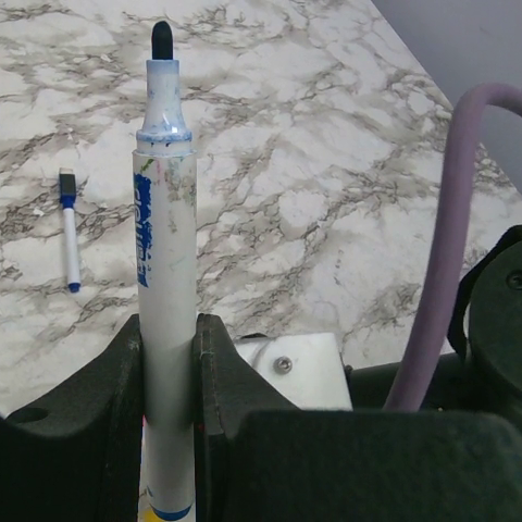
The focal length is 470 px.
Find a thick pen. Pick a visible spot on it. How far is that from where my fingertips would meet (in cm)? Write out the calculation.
Where the fingertips would meet: pixel (173, 325), depth: about 14.9 cm
Thick pen: pixel (164, 154), depth: about 10.5 cm
Forward = object depth - fingertip depth = 10.5 - 14.9 = -4.4 cm
Right of the fingertips: about 0.0 cm
Down from the fingertips: about -4.3 cm
Total distance = sqrt(forward^2 + right^2 + down^2) = sqrt((-4.4)^2 + 0.0^2 + (-4.3)^2) = 6.2 cm
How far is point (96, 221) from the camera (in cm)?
39.8
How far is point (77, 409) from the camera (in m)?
0.075
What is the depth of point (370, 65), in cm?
67.0
